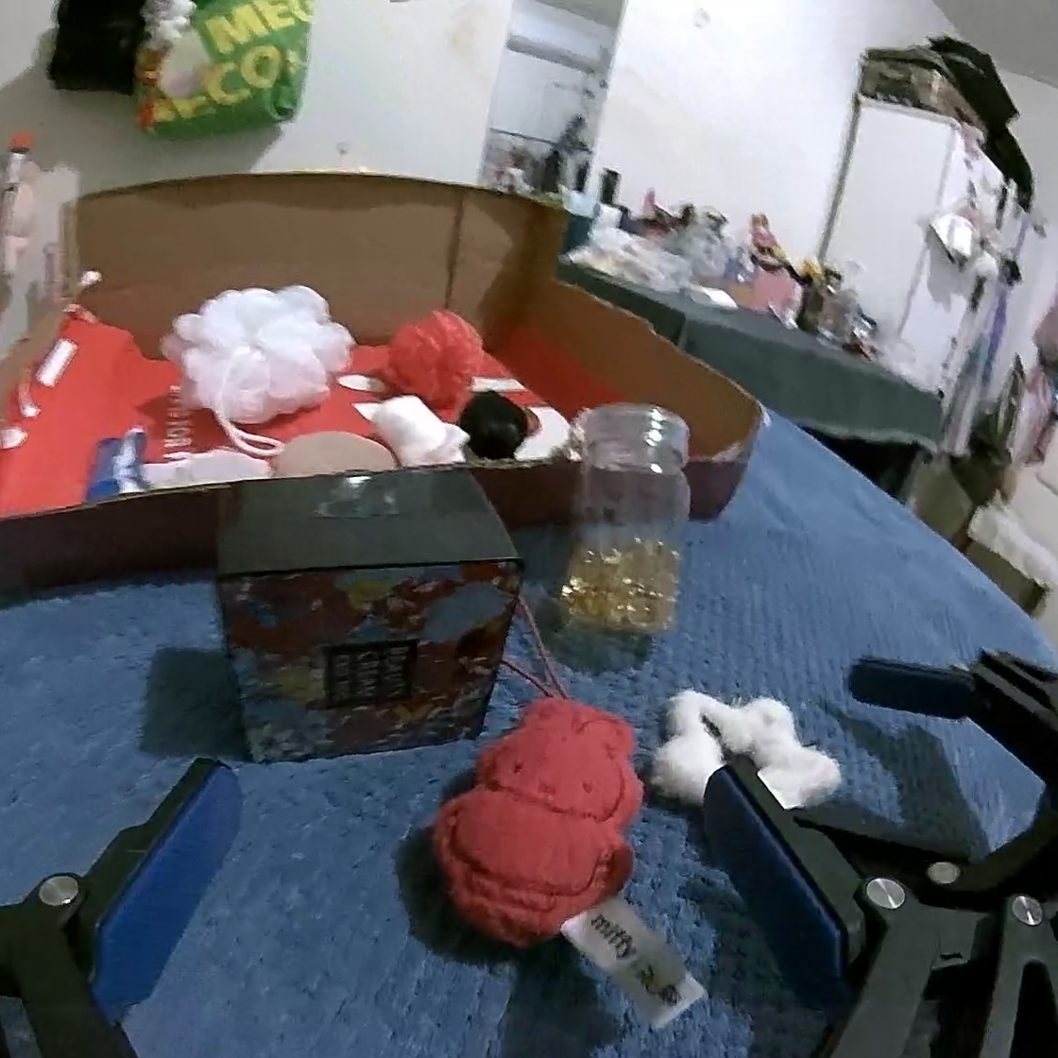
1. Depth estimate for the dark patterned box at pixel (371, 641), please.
13.0 cm or so.
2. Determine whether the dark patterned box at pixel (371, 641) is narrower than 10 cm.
yep
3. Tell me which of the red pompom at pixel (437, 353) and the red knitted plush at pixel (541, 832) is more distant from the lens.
The red pompom is further away.
